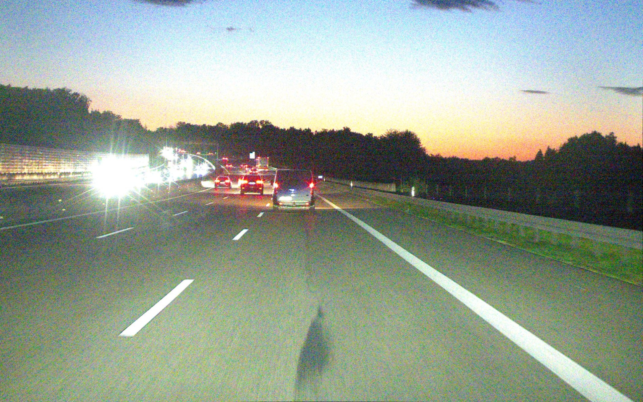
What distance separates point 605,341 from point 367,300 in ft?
13.6

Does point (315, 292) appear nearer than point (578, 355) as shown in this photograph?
No

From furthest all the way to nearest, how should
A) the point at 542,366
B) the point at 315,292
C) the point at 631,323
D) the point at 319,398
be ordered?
the point at 315,292 → the point at 631,323 → the point at 542,366 → the point at 319,398

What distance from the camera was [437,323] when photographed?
41.4 ft

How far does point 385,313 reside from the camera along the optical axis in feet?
44.2

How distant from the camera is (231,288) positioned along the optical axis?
16.2 meters

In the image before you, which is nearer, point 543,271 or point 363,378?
point 363,378

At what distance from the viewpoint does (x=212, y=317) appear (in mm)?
12828

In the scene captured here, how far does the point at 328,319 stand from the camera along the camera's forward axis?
41.8 feet

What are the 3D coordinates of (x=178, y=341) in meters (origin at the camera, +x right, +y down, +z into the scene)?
(-1.34, 1.36, 10.89)

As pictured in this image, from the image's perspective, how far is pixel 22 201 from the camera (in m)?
40.4

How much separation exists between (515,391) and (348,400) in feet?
4.35

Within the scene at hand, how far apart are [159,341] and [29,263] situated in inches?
394

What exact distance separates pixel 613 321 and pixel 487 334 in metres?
1.98

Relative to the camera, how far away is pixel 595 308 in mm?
14322

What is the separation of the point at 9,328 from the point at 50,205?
3402cm

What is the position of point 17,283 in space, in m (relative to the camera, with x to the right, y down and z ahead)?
(-4.28, 1.22, 16.31)

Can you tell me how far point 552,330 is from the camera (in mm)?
12148

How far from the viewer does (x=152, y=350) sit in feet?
34.0

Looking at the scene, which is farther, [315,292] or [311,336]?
[315,292]

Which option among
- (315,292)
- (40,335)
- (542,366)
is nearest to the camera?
(542,366)

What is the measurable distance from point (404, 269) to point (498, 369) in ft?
34.6

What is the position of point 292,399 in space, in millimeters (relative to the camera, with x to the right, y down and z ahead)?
(-192, 1432, 8162)
